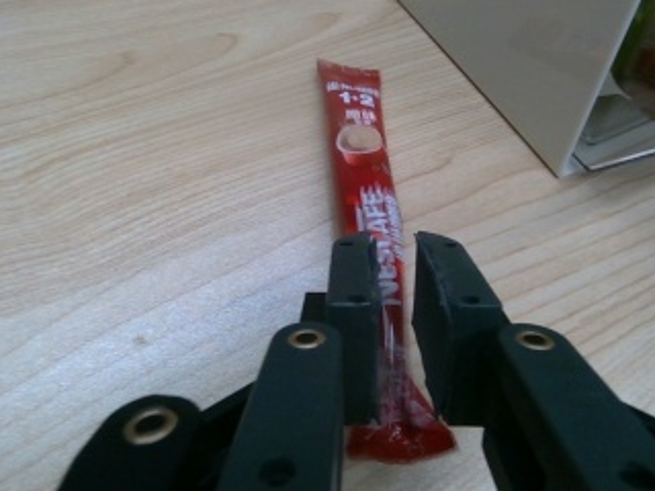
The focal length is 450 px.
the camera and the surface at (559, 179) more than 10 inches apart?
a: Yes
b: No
b
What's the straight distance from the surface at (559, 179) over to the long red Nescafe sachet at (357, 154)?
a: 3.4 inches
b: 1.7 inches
a
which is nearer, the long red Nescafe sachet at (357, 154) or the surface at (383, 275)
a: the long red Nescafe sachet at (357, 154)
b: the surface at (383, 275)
b
